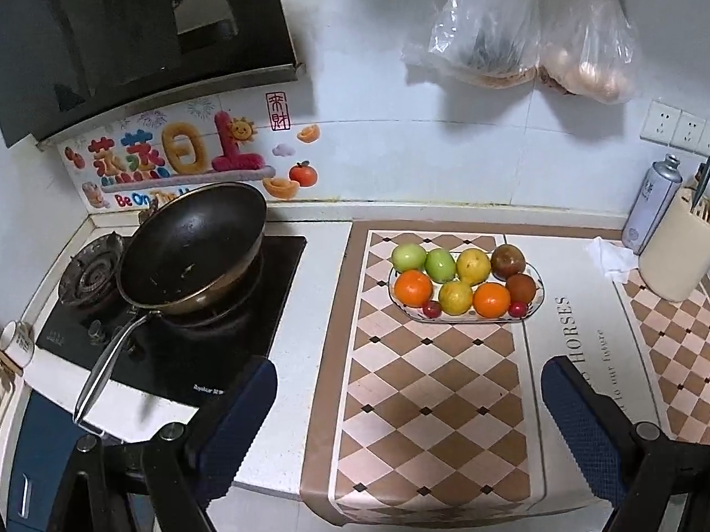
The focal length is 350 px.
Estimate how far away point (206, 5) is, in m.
0.353
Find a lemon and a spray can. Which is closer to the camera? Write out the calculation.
Lemon: pixel (454, 297), depth ≈ 54.0 cm
Spray can: pixel (651, 204), depth ≈ 60.1 cm
Comparison: 54.0 < 60.1
Closer: lemon
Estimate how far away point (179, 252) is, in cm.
58.4
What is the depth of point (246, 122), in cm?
59.5
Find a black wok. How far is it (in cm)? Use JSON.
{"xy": [194, 249], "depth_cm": 59.7}
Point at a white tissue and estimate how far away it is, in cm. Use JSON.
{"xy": [608, 257], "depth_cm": 66.1}
